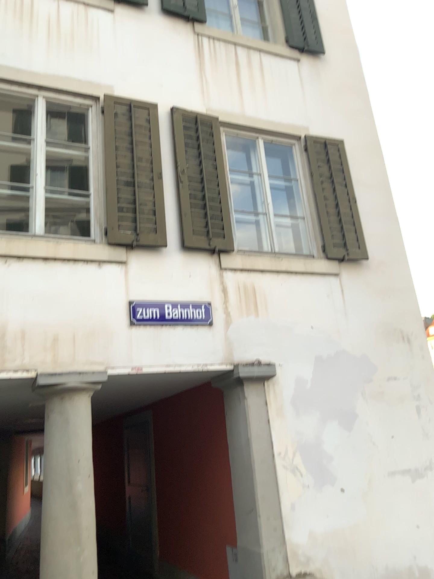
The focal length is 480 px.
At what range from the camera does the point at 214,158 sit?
4.89 m

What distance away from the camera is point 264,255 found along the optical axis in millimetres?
4844

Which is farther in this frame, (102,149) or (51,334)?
(102,149)

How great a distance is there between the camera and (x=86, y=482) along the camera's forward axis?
348 cm

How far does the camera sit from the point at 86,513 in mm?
3410

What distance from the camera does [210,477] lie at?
4.74 meters

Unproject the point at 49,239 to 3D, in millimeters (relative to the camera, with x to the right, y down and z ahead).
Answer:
(-1373, -393, 3945)

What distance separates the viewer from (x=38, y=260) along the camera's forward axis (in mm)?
3852

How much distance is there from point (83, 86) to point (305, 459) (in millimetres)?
3983

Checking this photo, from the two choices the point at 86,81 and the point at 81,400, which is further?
the point at 86,81

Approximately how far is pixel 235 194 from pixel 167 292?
55.2 inches

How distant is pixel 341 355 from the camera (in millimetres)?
4797

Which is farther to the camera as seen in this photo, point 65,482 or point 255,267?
point 255,267

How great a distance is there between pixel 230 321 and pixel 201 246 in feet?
2.44

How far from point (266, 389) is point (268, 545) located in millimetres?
1230

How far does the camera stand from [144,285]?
4.16m

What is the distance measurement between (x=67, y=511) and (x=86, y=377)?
93cm

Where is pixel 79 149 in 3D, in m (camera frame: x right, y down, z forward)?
(-1.29, -1.29, 4.50)

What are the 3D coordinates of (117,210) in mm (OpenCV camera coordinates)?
(-880, -680, 4238)

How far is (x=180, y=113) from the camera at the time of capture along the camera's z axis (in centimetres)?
494

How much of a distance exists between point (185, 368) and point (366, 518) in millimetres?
2115

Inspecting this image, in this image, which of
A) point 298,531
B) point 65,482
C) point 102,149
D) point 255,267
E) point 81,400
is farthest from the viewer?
point 255,267

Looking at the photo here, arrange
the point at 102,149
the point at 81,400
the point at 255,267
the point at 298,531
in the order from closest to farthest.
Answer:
the point at 81,400 → the point at 298,531 → the point at 102,149 → the point at 255,267
